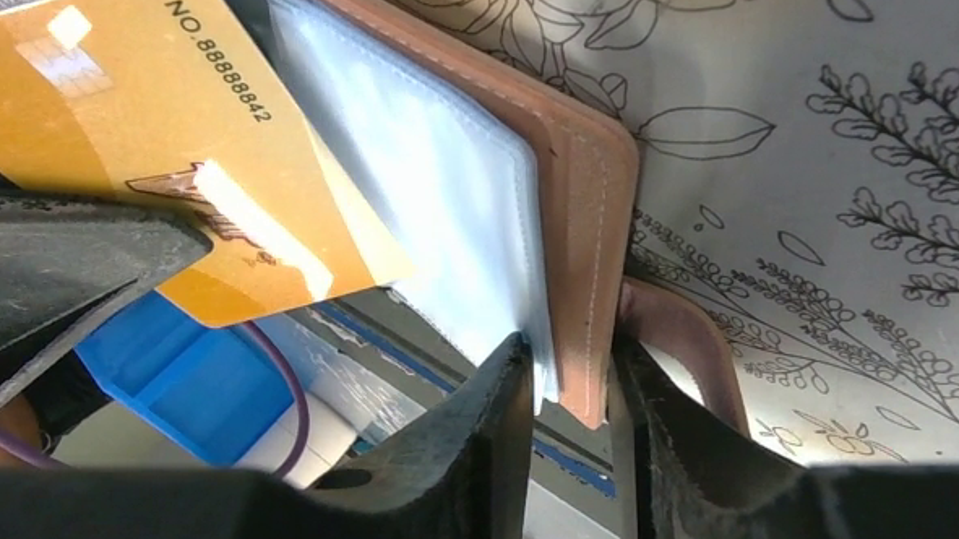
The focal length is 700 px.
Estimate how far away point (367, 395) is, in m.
0.445
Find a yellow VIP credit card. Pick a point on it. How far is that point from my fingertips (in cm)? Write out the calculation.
Where the fingertips would meet: at (570, 346), depth ≈ 14.9 cm
Yellow VIP credit card: at (106, 88), depth ≈ 11.4 cm
Ahead = object depth − fingertip depth = 11.4 − 14.9 = -3.5 cm
Right of the fingertips ≈ -7.6 cm
Down from the fingertips ≈ -4.6 cm
Straight-line distance = √(ahead² + right² + down²) = √((-3.5)² + (-7.6)² + (-4.6)²) = 9.5 cm
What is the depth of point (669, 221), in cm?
10.7
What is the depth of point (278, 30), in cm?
11.6
